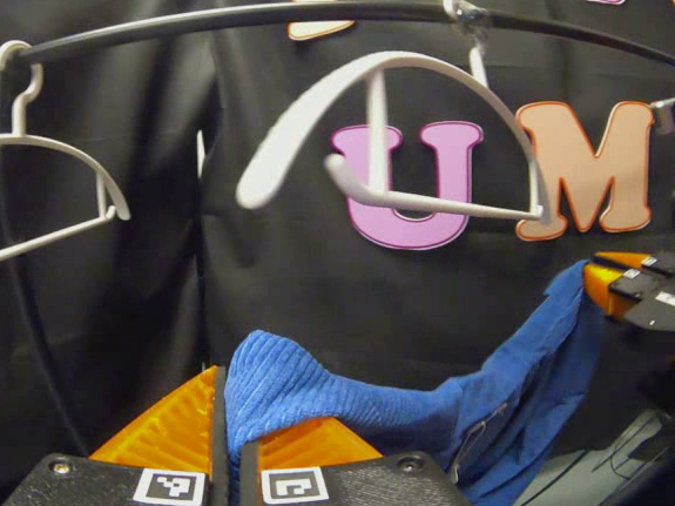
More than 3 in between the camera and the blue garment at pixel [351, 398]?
yes
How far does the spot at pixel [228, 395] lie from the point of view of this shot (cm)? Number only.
11.4
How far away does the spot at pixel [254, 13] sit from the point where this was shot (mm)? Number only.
194
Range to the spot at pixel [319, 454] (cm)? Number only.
9.1
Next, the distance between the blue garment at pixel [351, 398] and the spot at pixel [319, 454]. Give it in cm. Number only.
3.7
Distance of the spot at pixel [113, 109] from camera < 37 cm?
no
